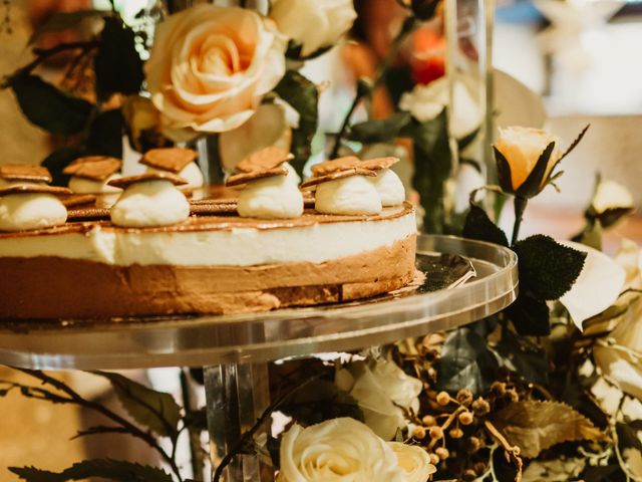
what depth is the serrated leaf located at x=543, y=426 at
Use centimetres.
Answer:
62.7 centimetres.
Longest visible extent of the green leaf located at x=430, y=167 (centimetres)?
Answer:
7.5 centimetres.
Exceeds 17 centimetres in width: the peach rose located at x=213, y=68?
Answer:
Nope.
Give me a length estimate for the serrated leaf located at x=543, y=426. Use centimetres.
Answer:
6.0 centimetres.
